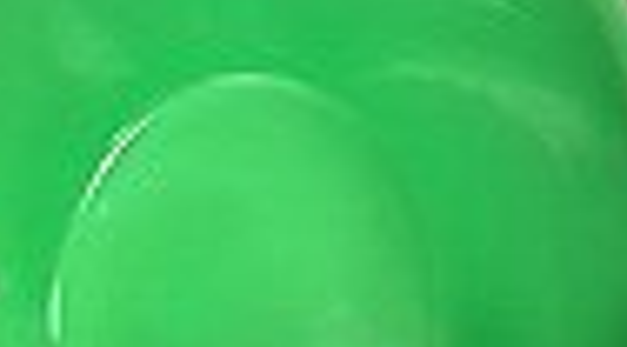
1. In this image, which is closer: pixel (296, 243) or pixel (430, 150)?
Pixel (430, 150).
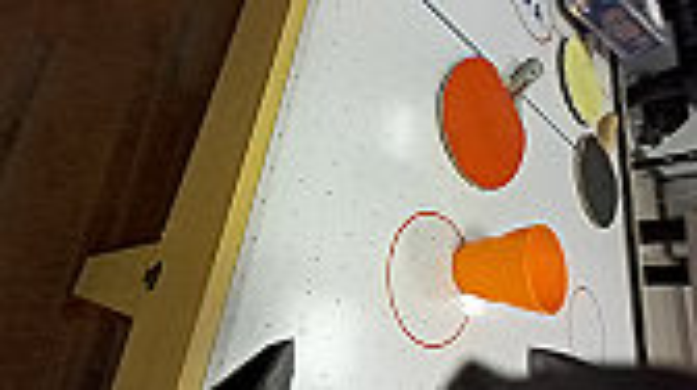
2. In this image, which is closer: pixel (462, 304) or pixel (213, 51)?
Pixel (462, 304).
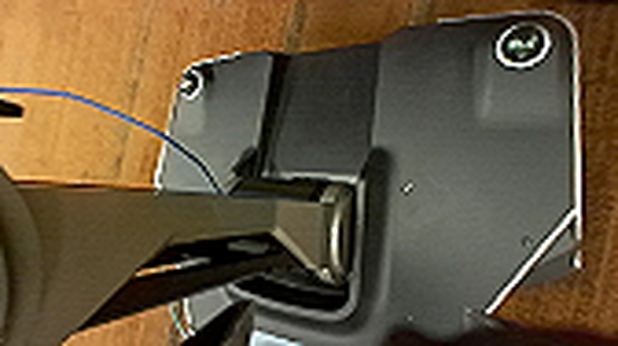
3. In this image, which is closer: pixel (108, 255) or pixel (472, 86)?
Pixel (108, 255).
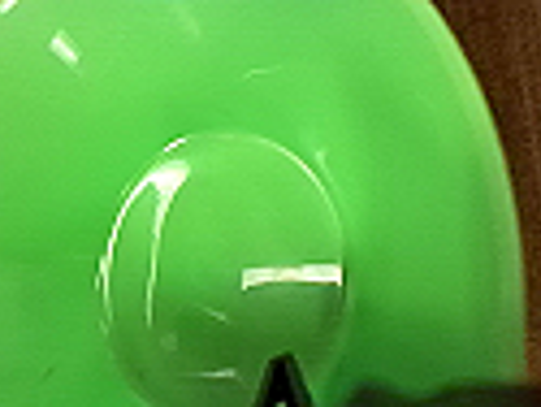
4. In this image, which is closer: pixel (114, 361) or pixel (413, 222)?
Pixel (413, 222).
